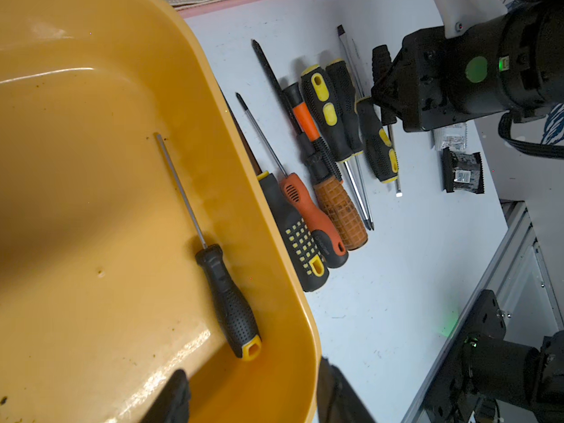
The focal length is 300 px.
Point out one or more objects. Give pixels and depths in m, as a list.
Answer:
- yellow storage box (11, 176): 0.143 m

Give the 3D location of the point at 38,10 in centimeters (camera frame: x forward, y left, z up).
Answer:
(12.7, 11.1, 8.6)

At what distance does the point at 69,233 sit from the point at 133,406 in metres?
0.101

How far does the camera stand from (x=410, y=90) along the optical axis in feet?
0.727

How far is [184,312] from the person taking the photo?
0.635ft

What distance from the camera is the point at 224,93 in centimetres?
22.7

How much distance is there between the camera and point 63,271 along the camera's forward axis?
0.154 m

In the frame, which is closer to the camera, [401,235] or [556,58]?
[556,58]

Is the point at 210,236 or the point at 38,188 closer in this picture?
the point at 38,188

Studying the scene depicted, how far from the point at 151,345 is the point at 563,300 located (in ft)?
2.495

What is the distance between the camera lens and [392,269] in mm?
337

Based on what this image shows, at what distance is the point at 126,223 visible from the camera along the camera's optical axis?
0.175 m

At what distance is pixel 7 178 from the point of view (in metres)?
0.142

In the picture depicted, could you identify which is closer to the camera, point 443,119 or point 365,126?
point 443,119

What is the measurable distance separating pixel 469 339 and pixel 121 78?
454 millimetres

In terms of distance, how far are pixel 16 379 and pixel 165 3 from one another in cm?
18.7

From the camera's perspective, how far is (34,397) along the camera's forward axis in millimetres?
142

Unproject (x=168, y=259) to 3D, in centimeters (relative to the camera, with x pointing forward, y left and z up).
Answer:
(18.9, 7.4, -2.9)
